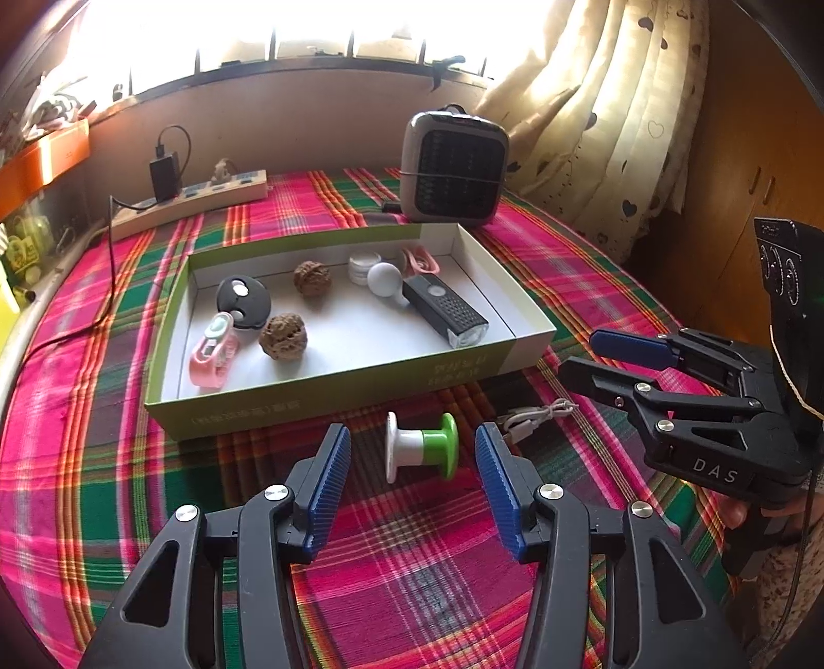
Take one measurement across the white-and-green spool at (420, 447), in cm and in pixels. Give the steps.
True size ≈ 3.3 cm
Endpoints: (384, 447), (459, 447)
Size in pixels = 459 - 384 = 75 px
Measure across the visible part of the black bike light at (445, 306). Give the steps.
True size ≈ 2.8 cm
Endpoints: (429, 323), (457, 294)
Size in pixels = √((457 - 429)² + (323 - 294)²) = 40 px
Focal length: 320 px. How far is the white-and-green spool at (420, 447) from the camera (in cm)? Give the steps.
Depth = focal length × true size / size in pixels = 320 × 3.3 / 75 = 14.1 cm
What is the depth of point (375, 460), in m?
0.15
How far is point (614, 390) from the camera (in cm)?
12.2
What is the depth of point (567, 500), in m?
0.07
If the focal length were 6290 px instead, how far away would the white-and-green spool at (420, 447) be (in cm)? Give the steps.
Depth = focal length × true size / size in pixels = 6290 × 3.3 / 75 = 276.8 cm
